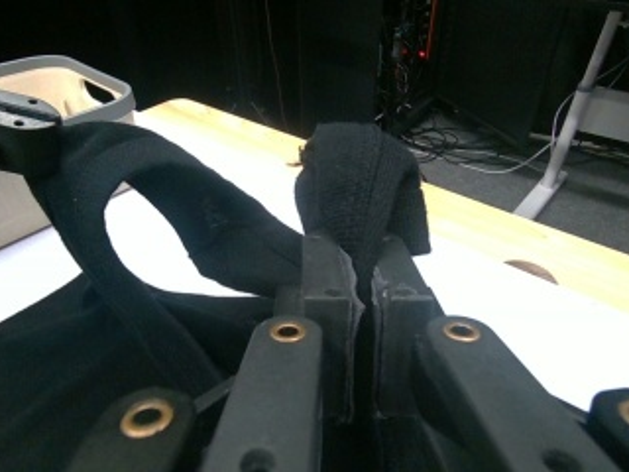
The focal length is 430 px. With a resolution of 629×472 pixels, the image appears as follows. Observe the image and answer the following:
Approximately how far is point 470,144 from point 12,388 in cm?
190.3

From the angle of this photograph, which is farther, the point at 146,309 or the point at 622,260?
the point at 622,260

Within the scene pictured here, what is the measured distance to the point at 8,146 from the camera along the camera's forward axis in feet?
0.511

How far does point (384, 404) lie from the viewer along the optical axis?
0.269 feet

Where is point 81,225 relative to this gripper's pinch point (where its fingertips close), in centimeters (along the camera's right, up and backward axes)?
(-9.2, 1.0, -4.0)

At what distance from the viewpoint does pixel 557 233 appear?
1.281ft

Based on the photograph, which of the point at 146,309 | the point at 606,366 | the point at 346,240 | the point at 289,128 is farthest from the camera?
the point at 289,128

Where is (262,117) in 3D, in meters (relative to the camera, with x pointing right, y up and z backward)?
(-0.188, 0.429, -1.539)

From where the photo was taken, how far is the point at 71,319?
28.7 centimetres

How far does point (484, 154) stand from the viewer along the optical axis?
1800 millimetres

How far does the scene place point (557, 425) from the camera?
5.0cm

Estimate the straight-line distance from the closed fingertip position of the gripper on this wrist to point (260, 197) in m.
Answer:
0.303

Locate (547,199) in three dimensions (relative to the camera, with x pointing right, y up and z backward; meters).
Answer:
(0.825, 0.129, -1.512)

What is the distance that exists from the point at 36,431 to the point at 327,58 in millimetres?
1436

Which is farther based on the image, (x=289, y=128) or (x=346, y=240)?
(x=289, y=128)

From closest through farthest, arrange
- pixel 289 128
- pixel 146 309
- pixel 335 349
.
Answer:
1. pixel 335 349
2. pixel 146 309
3. pixel 289 128

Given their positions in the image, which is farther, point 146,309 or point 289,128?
point 289,128

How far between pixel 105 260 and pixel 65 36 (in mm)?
1214

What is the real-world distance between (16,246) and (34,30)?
0.959 m

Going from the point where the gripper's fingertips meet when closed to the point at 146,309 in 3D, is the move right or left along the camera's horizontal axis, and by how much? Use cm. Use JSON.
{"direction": "left", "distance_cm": 7.1}

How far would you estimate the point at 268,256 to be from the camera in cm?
16.7

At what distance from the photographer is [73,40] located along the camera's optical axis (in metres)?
1.106

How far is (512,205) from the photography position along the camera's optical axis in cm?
151.9

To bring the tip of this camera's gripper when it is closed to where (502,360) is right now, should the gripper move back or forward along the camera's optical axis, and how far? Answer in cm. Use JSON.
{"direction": "back", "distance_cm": 5.0}

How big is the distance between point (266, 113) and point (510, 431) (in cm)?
158.1

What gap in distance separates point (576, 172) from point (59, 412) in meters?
1.898

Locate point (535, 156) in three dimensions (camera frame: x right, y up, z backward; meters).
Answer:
(0.840, 0.303, -1.622)
